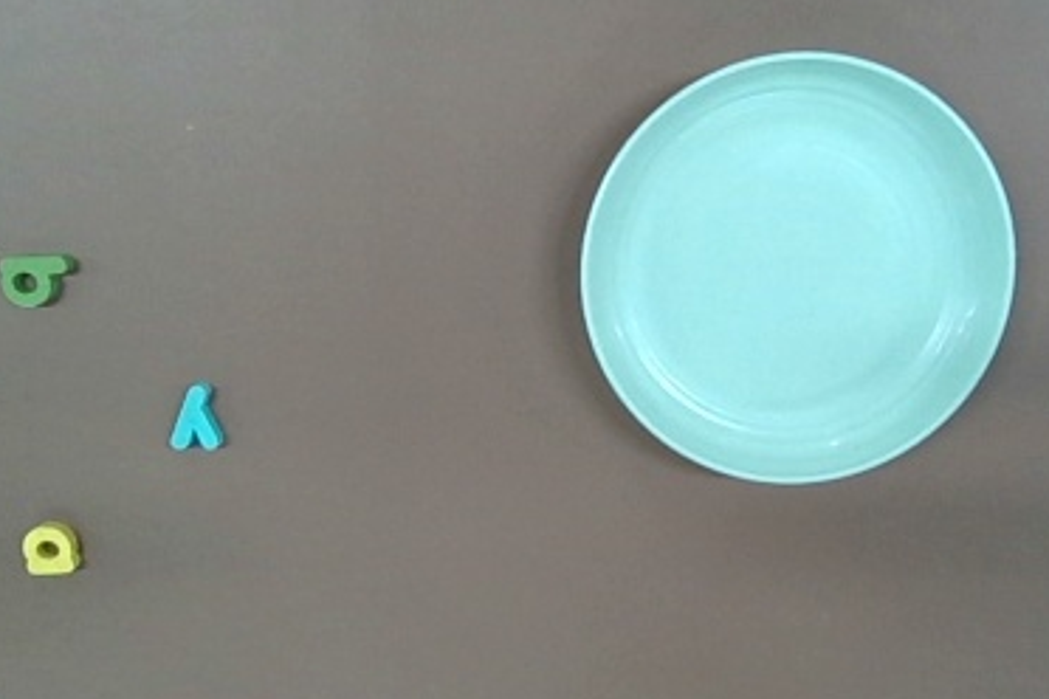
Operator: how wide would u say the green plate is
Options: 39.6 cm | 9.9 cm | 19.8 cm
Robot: 19.8 cm
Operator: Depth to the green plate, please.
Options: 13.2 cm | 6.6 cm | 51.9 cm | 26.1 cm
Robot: 51.9 cm
